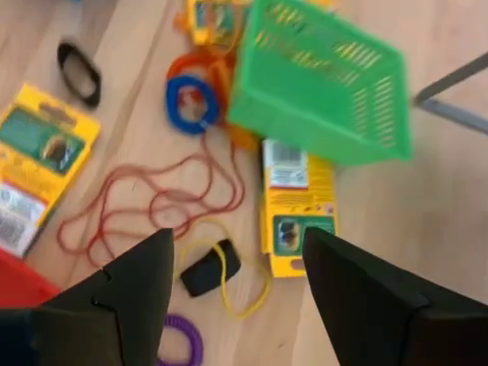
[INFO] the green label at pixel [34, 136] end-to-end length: 61 mm
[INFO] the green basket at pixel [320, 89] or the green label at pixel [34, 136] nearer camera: the green label
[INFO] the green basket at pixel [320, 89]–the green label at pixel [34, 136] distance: 265 mm
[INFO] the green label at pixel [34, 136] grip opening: 31 mm
